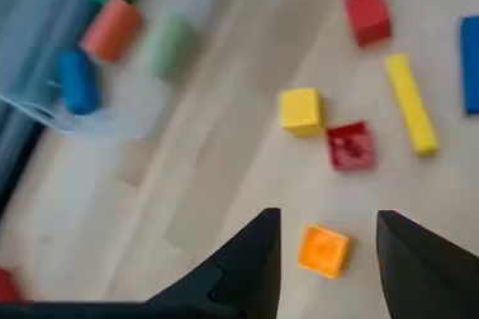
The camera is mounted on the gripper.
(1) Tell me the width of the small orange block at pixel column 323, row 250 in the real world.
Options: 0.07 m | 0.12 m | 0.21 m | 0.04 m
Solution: 0.04 m
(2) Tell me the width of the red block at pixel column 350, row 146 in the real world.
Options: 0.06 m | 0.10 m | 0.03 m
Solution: 0.03 m
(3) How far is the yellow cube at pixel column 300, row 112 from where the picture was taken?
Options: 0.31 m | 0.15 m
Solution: 0.31 m
